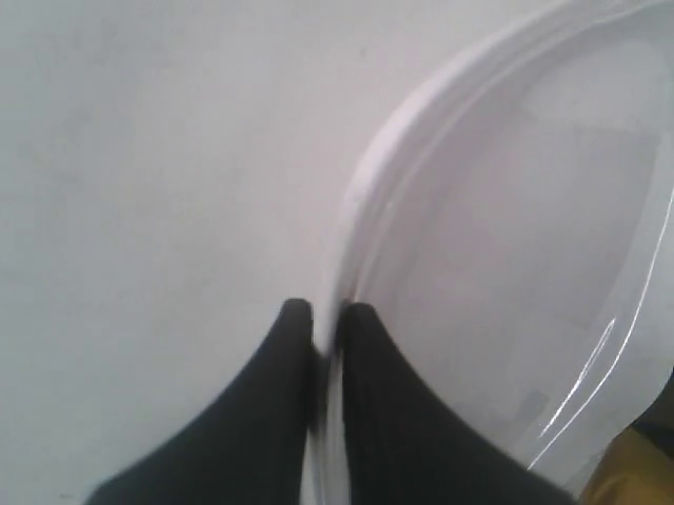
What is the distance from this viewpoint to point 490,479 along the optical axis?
2.52 inches

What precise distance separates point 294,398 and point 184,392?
49mm

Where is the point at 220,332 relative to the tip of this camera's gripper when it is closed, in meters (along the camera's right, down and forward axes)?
(-0.026, -0.008, 0.002)

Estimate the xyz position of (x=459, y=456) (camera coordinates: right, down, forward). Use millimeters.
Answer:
(17, 30, 70)

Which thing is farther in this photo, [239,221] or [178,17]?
[239,221]

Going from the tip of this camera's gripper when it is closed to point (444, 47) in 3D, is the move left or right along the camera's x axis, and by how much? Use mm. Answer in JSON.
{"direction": "right", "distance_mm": 27}

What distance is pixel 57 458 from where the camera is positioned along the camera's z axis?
110 mm

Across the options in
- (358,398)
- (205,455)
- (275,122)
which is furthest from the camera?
(275,122)

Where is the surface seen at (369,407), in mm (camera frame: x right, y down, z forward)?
(5, 28, 83)

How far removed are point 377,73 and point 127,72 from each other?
5.5cm

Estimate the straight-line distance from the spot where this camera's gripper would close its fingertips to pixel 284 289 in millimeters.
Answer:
22

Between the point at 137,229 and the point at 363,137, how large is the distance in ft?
0.180

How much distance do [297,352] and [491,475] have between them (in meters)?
0.040

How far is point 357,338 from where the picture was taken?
0.107 meters

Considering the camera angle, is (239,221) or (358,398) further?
(239,221)

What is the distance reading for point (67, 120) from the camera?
8.7 centimetres

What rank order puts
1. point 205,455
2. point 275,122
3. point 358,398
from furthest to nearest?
point 275,122 > point 358,398 > point 205,455

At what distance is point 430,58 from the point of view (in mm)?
126

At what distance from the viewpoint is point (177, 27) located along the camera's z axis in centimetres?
9.0

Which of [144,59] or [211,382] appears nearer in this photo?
[144,59]

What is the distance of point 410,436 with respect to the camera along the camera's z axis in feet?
0.245

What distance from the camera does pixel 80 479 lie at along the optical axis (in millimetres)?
116

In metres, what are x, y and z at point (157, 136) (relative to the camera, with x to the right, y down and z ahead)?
(-0.033, -0.017, 0.096)

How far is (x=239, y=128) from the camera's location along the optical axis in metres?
0.104

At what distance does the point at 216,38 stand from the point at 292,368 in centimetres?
6.0
